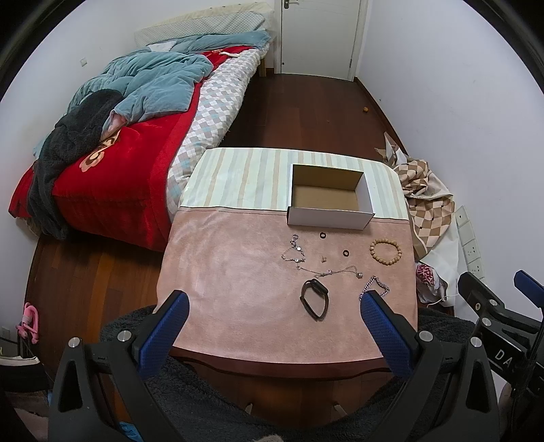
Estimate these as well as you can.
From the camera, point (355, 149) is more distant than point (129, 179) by 0.78 metres.
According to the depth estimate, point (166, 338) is 0.08 metres from the camera.
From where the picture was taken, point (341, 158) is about 0.57 metres away.
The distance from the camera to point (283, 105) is 1.52 metres.
